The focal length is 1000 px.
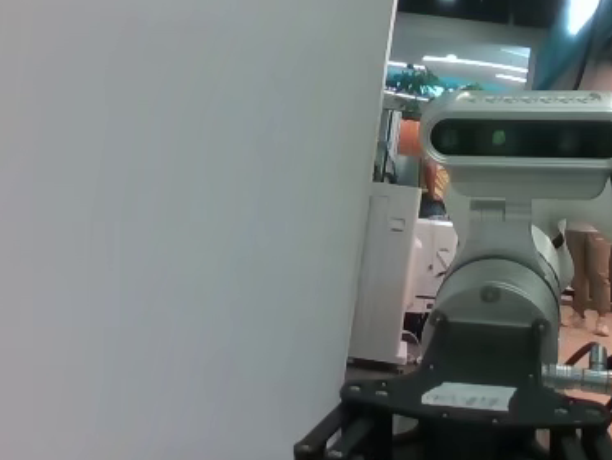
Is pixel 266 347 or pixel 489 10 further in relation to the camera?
pixel 489 10

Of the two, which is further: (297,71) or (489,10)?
(489,10)

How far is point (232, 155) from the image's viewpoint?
791 mm

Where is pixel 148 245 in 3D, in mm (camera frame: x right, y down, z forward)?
(-127, 12, 812)

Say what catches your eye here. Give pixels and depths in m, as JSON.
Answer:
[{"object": "white partition", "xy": [151, 179], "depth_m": 0.806}]

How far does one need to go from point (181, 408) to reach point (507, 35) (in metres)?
4.430

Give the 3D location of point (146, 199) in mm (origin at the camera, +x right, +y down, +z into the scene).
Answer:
(-128, -25, 808)

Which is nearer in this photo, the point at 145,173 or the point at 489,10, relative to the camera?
the point at 145,173

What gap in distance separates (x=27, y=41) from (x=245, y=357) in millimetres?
310

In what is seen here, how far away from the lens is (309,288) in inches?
31.06

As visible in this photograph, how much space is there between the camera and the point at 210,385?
31.98 inches

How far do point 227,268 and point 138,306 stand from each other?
8.1 centimetres

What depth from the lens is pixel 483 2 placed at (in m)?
4.968

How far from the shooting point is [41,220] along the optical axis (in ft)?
2.721

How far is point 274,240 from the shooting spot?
2.594ft

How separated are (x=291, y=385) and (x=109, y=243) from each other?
18.7 centimetres

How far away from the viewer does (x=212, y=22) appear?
0.784 metres

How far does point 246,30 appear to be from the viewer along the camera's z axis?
77.9cm
